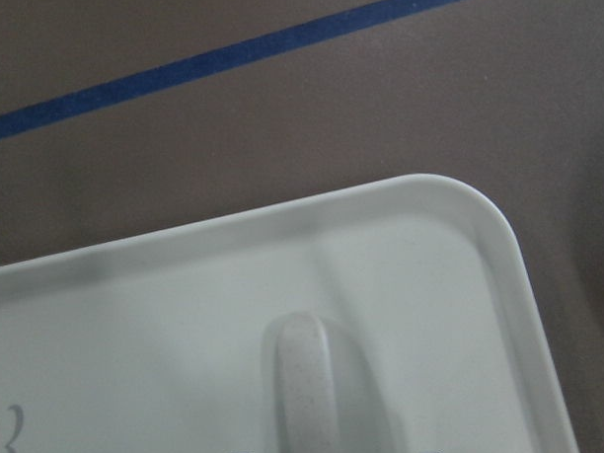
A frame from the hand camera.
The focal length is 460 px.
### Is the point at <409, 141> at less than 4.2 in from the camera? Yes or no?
no

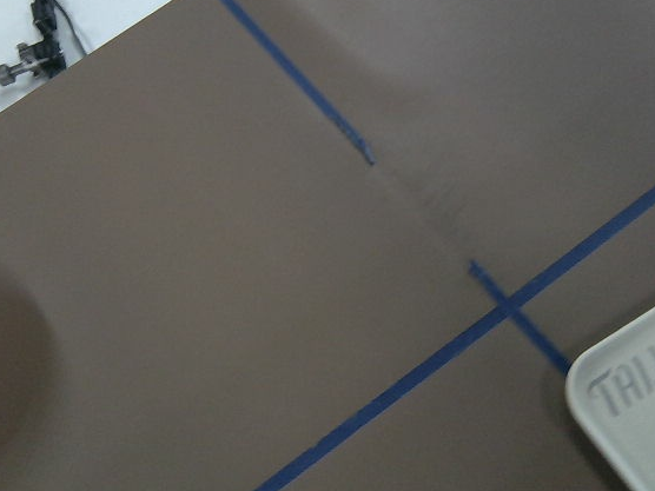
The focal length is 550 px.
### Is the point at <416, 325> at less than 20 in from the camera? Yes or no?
yes

